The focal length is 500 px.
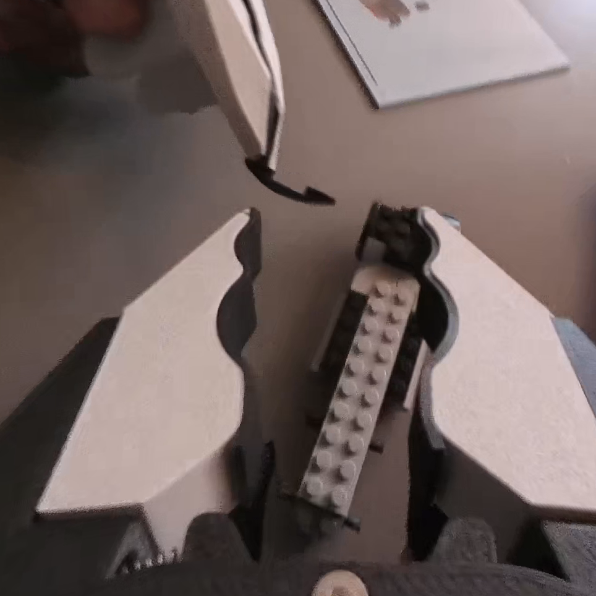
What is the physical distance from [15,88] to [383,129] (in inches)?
6.99

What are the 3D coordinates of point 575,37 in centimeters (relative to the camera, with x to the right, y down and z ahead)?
(17.2, -16.2, 28.1)

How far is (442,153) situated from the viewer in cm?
23.8

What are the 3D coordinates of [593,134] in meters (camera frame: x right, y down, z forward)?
(0.160, -0.089, 0.248)

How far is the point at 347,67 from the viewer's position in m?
0.260

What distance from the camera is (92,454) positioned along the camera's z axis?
0.073 metres

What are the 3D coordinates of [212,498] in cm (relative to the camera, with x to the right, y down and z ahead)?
(-1.2, 2.8, 7.4)

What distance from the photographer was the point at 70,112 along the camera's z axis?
237 millimetres

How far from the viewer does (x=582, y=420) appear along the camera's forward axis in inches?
2.89

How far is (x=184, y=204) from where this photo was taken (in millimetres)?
219

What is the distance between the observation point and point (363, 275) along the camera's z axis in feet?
0.623

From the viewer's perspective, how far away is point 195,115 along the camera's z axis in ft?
0.790

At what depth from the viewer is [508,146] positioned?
0.242 meters

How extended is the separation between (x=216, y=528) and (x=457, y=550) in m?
0.029
